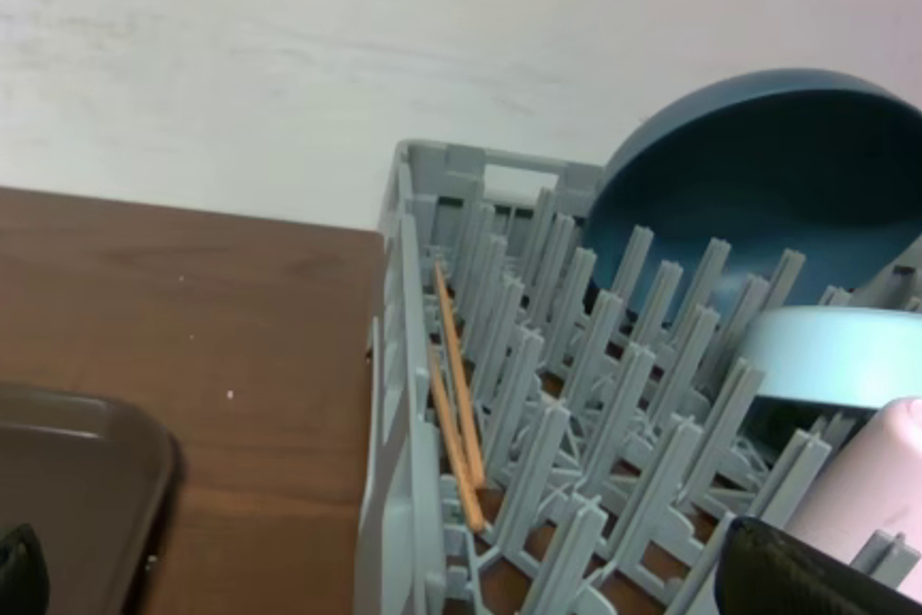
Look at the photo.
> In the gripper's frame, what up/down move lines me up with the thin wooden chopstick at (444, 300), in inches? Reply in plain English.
The gripper should go 4.6 inches down.
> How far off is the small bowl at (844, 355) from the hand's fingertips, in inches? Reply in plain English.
Something like 12.7 inches.
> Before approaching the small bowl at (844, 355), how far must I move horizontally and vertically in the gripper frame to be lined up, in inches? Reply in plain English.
Move 8.8 inches right and 2.9 inches down.
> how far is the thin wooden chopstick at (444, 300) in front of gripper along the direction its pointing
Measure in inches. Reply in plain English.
That'd be 15.2 inches.
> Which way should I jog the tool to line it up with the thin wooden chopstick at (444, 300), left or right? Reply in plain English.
Right, as far as I can tell.
